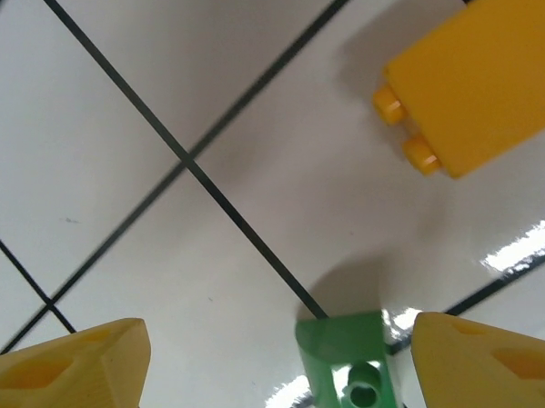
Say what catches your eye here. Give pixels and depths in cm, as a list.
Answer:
- green brick (348, 370): 10.6 cm
- tiles (116, 117): 13.7 cm
- yellow brick (476, 85): 7.9 cm

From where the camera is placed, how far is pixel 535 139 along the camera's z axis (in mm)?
103

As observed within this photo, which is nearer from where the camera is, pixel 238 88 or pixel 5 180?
pixel 238 88

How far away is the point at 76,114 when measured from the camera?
142 mm

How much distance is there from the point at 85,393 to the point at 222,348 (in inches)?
3.31

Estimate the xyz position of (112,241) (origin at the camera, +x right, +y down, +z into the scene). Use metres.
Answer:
(-0.067, 0.015, 0.148)

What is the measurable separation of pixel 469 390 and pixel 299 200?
73mm

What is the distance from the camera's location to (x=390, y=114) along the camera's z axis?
0.309 feet

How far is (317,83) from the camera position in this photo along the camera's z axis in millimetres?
116

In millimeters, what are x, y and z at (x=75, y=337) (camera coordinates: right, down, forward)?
(-43, 29, 78)

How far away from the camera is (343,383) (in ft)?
0.348

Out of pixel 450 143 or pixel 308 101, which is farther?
pixel 308 101

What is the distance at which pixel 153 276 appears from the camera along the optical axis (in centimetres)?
14.6

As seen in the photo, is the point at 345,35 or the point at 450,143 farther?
the point at 345,35

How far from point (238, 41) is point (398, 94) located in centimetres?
6.1

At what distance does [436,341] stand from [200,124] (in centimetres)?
9.9

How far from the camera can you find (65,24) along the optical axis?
0.445ft

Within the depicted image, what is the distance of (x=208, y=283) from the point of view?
0.140 m
